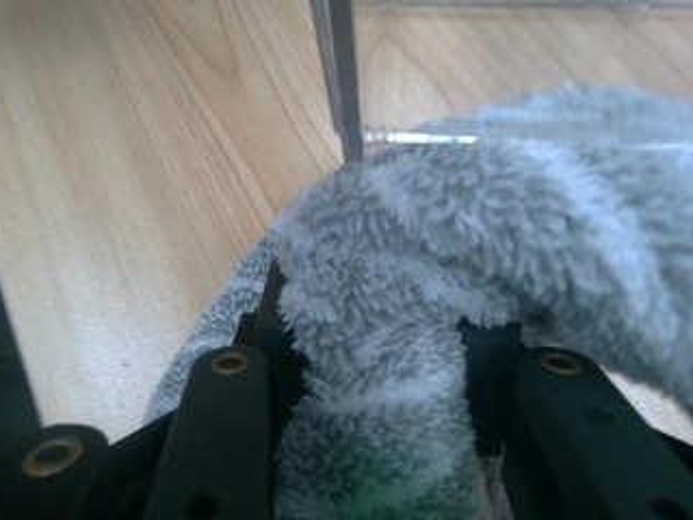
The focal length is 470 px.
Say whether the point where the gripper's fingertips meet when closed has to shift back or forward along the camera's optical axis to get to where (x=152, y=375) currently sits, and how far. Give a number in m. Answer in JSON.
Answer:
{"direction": "forward", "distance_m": 0.021}

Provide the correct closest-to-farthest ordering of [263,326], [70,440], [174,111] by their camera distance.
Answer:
[70,440], [263,326], [174,111]

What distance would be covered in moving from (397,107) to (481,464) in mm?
112

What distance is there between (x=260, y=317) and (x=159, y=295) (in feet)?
0.24

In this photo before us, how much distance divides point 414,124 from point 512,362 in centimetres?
9.5

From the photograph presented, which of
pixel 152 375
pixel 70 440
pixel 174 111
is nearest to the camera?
pixel 70 440

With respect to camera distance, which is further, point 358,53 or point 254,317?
point 358,53

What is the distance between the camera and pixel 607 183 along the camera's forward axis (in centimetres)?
7.9

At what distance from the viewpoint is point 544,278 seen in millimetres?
75

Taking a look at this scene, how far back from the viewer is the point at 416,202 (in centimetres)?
7.9

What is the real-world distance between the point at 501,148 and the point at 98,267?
124mm

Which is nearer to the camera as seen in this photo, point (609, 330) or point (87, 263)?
point (609, 330)

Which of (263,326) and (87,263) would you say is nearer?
(263,326)

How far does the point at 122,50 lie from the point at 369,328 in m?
0.15

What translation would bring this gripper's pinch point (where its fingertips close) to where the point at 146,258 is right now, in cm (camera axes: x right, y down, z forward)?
(-6.6, -0.7, 3.1)

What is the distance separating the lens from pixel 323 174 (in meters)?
0.15

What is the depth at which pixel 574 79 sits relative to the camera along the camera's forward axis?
151mm

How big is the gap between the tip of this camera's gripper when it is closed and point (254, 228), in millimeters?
48

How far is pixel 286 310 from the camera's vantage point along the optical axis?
0.08 meters

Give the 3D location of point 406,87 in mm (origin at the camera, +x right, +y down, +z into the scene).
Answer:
(19, -56, 155)

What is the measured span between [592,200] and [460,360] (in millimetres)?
33

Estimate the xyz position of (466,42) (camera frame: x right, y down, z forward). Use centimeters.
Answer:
(4.0, -7.2, 15.8)

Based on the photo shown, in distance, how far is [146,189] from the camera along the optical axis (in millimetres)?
150

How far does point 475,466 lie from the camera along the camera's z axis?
75mm

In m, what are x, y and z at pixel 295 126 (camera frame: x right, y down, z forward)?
(-0.017, -0.044, 0.153)

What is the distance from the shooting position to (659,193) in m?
0.08

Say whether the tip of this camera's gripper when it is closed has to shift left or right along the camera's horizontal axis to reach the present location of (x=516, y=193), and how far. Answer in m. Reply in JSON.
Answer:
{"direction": "right", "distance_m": 0.024}
